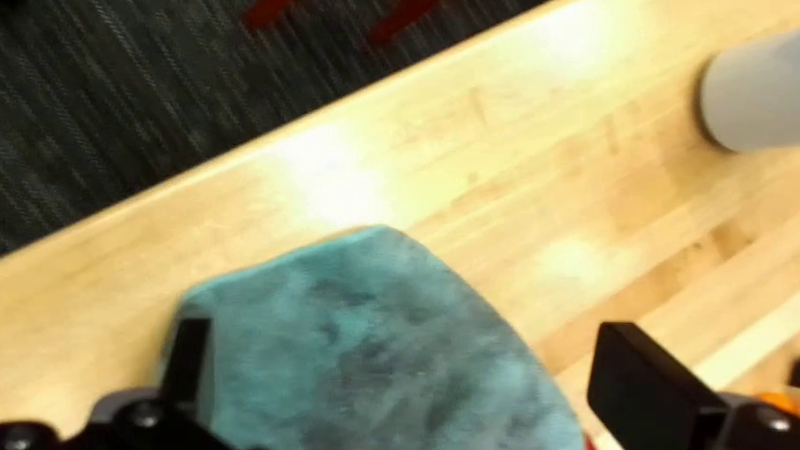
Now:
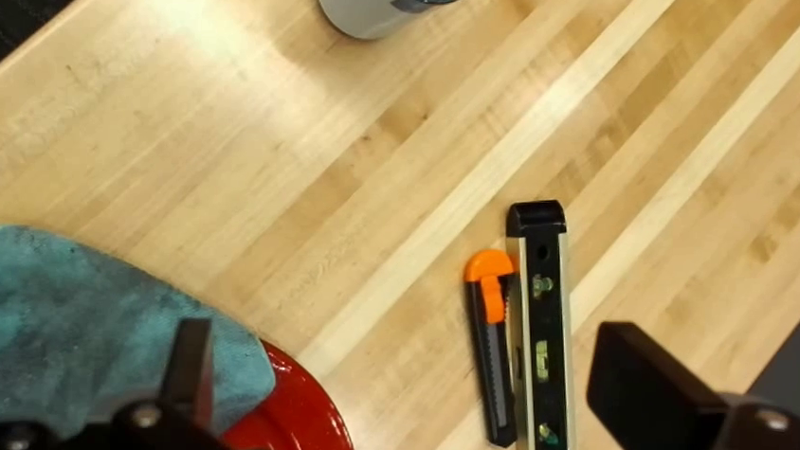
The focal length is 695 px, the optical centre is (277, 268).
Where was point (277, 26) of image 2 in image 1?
[651, 112]
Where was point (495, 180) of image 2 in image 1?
[790, 325]
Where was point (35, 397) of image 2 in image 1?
[370, 415]
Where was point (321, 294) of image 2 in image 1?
hidden
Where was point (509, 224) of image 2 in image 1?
[796, 374]
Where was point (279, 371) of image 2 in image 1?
out of view
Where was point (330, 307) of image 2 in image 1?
hidden
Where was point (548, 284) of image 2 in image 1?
out of view
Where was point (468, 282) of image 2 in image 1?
hidden
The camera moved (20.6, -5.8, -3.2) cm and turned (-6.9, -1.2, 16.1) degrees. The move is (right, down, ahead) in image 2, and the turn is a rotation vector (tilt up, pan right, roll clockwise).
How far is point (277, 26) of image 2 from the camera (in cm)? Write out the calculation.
Match in image 1: (651, 112)
Lens distortion: small
Corrected for the turn = (651, 112) rotated by (6.9, 1.2, -16.1) degrees = (614, -87)
Disparity in x = 614 - 277 = 337 px
Pixels from centre = 614 - 277 = 337 px
Depth = (focal length × move right - pixels from centre × move ahead) / disparity = (695 × 20.6 - 337 × (-3.2)) / 337 = (14317 - (-1078.4)) / 337 = 15395.4 / 337 = 45.7 cm
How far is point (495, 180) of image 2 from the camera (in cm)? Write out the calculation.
Match in image 1: (790, 325)
Lens distortion: small
Corrected for the turn = (790, 325) rotated by (6.9, 1.2, -16.1) degrees = (802, 92)
Disparity in x = 802 - 495 = 307 px
Pixels from centre = 802 - 277 = 525 px
Depth = (focal length × move right - pixels from centre × move ahead) / disparity = (695 × 20.6 - 525 × (-3.2)) / 307 = (14317 - (-1680)) / 307 = 15997 / 307 = 52.1 cm
